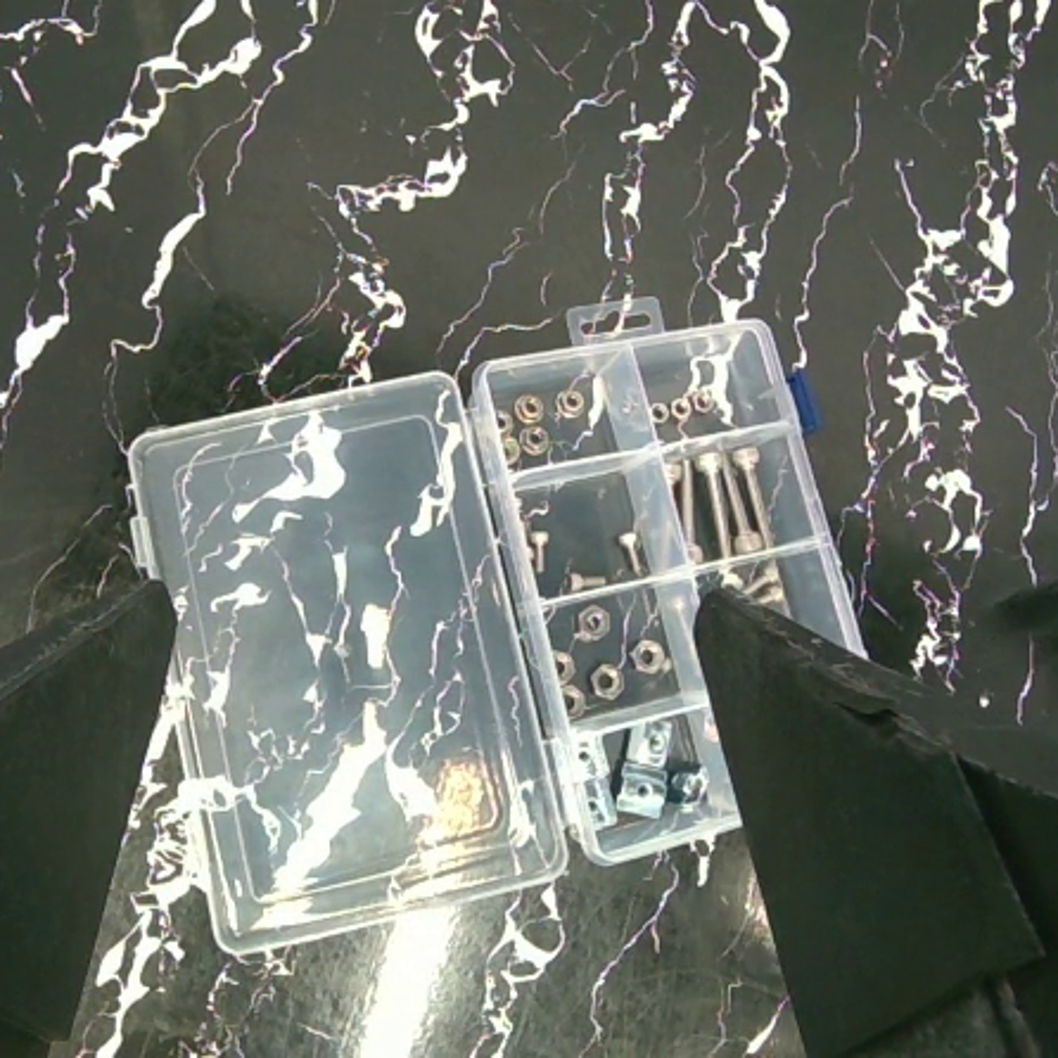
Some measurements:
After rotating the image a quarter turn to the left, would the smaller nut @ [603, 679] sit below or above the lid? Answer in JSON.
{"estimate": "above"}
If I put my fingers on the right side of the lid, from the camera's view, are they between the lid and the smaller nut @ [603, 679]? Answer in JSON.
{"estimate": "yes"}
